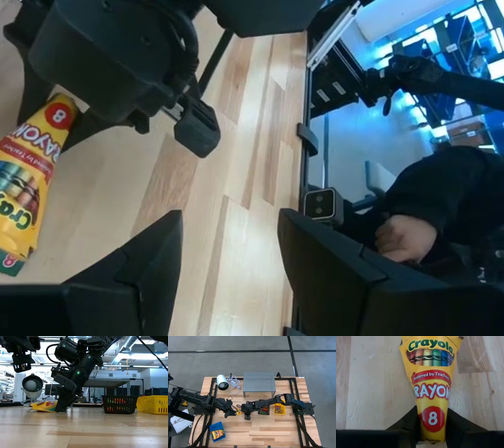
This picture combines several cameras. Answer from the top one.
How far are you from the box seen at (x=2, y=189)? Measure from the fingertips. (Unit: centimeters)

15 centimetres

